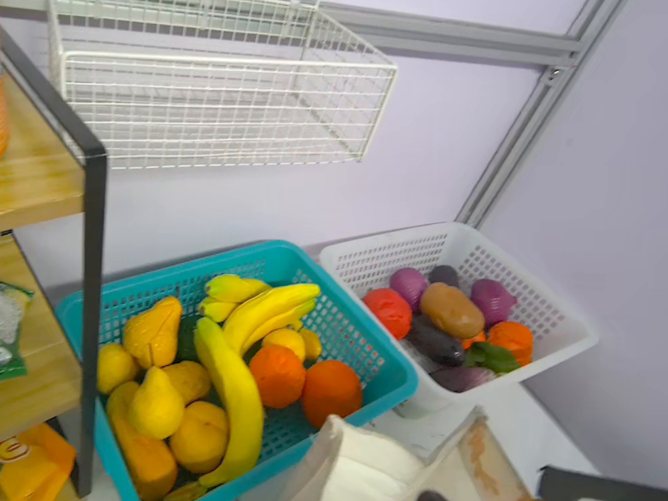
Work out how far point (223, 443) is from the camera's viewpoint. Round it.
Approx. 45 centimetres.
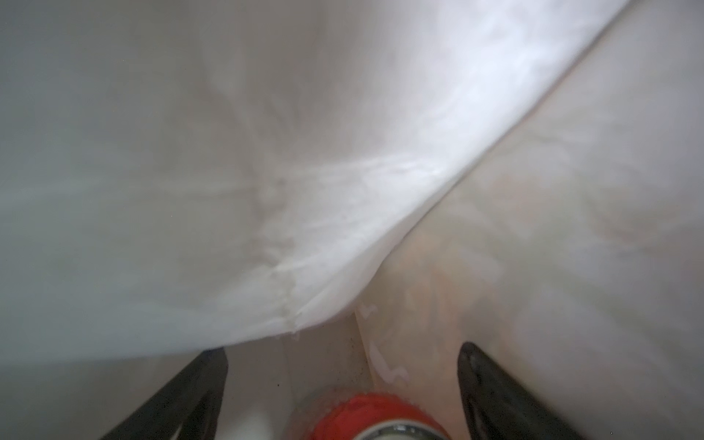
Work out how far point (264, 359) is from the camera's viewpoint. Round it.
Approx. 17 centimetres.
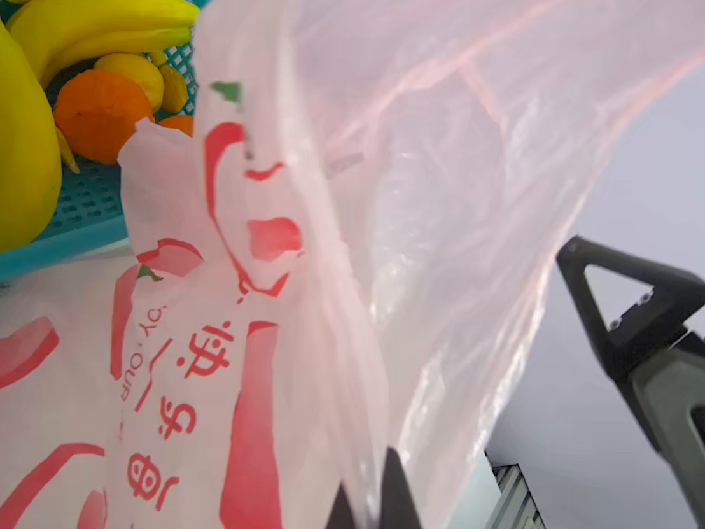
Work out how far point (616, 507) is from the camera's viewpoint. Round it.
Approx. 64 centimetres.
